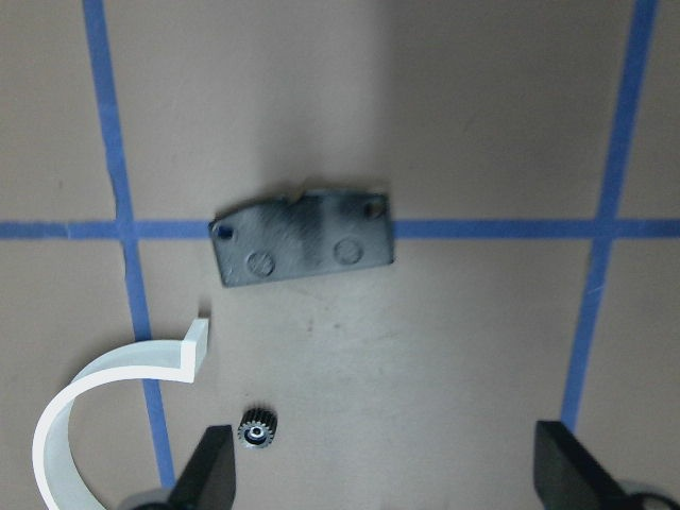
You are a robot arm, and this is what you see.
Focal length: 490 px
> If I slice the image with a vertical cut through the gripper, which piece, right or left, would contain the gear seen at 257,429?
left
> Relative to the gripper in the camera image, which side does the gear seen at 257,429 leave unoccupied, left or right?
right
